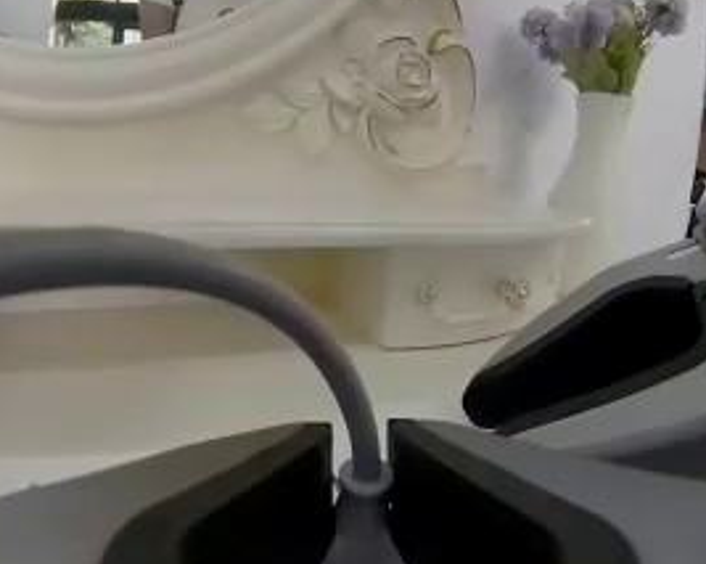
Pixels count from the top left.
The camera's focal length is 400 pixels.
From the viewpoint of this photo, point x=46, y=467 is 14 cm away.
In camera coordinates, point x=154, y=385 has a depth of 21 cm.
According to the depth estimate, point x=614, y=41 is 27 cm from the camera.
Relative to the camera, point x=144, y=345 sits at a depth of 24 cm.
